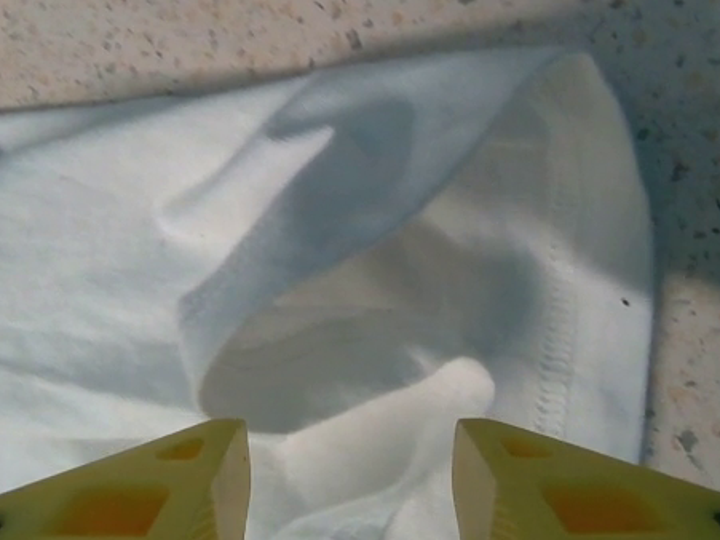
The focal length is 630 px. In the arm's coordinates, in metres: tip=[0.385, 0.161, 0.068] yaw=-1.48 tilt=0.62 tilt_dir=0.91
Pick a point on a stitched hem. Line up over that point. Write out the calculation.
Stitched hem: pixel (562, 339)
Where the gripper would land: (455, 362)
Gap right in the picture ~ 0.022 m
Gap up in the picture ~ 0.007 m
Picture right, in the arm's axes = (cos(yaw), sin(yaw)) = (cos(-1.48), sin(-1.48)) = (0.091, -0.996)
Picture up, in the arm's axes = (-sin(yaw), cos(yaw)) = (0.996, 0.091)
Move = gap right * picture right + gap up * picture up = 0.022 * (0.091, -0.996) + 0.007 * (0.996, 0.091) = (0.009, -0.021) m
Target = tip + move = (0.385, 0.161) + (0.009, -0.021) = (0.394, 0.140) m
Length of the move = sqrt(0.009**2 + (-0.021)**2) = 0.023 m
Lined up before the move (within 0.02 m)? 0.023 >= 0.02, so no
